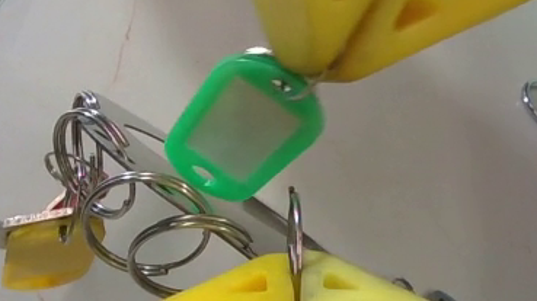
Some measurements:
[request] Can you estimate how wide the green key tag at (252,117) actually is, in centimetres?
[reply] 2.0
